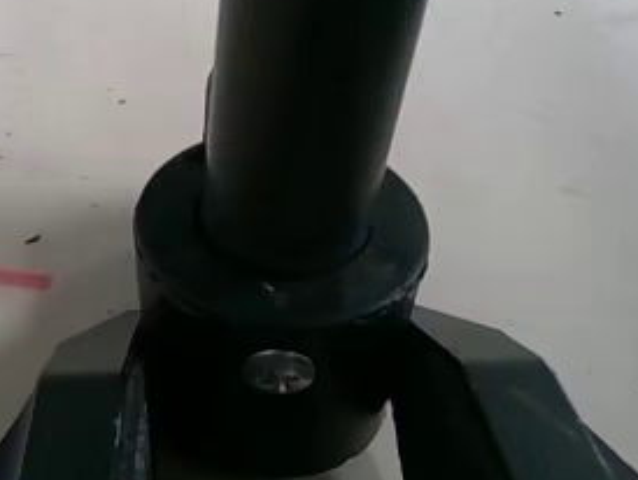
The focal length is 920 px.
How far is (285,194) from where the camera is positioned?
0.077 m

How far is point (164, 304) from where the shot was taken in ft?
0.272

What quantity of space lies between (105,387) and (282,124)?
0.99 inches

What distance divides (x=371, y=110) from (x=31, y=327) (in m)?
0.055

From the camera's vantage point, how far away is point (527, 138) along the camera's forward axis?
0.523 feet

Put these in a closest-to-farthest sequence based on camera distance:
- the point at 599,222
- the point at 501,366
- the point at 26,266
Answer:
the point at 501,366, the point at 26,266, the point at 599,222

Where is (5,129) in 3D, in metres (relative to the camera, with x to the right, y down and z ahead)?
(-0.045, -0.016, 0.128)

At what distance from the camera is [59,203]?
0.396 ft

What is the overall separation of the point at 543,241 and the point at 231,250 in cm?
7.1

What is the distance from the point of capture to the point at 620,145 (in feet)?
0.541

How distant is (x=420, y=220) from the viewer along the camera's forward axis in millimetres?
89

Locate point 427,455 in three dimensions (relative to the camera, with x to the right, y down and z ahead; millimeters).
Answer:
(9, 19, 84)

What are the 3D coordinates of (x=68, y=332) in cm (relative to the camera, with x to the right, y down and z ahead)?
(-3.0, 1.1, 10.8)

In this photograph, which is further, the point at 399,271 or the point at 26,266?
the point at 26,266

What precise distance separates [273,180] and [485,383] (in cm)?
2.3

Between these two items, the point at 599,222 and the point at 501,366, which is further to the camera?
the point at 599,222

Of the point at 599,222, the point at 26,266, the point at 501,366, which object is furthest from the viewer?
the point at 599,222

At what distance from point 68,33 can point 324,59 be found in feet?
0.304

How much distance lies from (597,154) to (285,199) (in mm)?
98

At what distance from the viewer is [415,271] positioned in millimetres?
85

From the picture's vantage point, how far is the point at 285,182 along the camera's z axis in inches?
3.01

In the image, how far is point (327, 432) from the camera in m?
0.093
